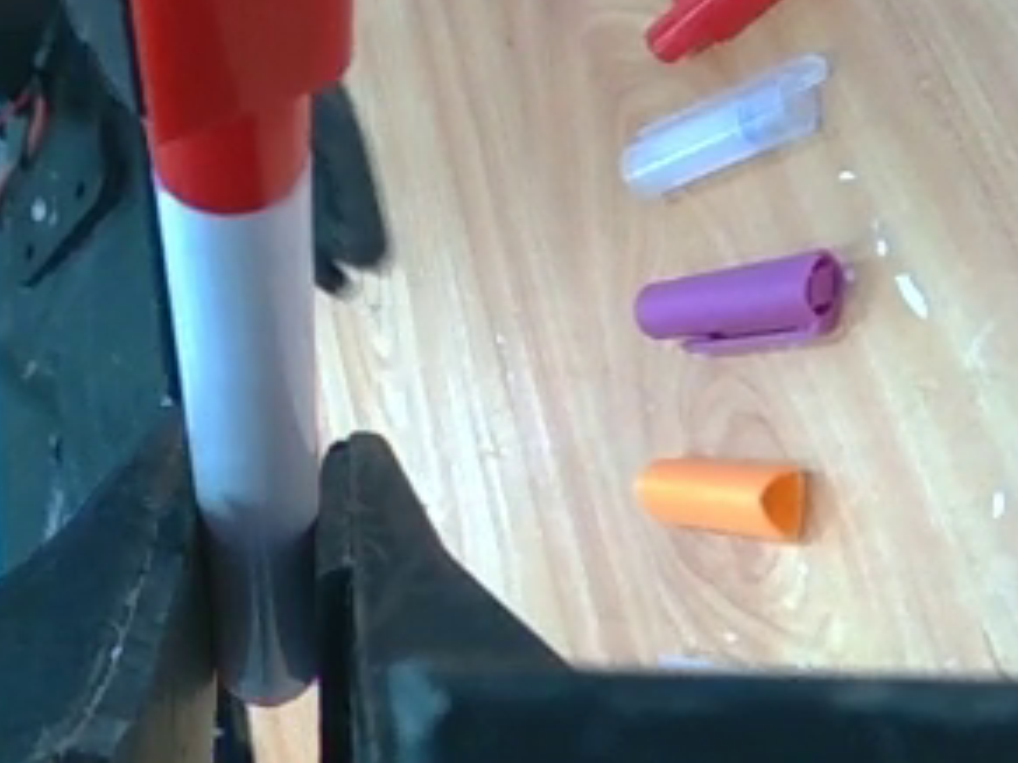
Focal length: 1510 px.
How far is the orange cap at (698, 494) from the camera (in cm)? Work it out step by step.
Real span ~ 3.2 cm
Endpoints: (637, 488), (807, 505)
Span in pixels = sqrt((807 - 637)**2 + (505 - 488)**2) = 171 px
Distance from the camera = focal length * real span / span in pixels = 1510 * 3.2 / 171 = 28.3 cm
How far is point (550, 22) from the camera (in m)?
0.343
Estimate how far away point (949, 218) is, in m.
0.247
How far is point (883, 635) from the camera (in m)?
0.243
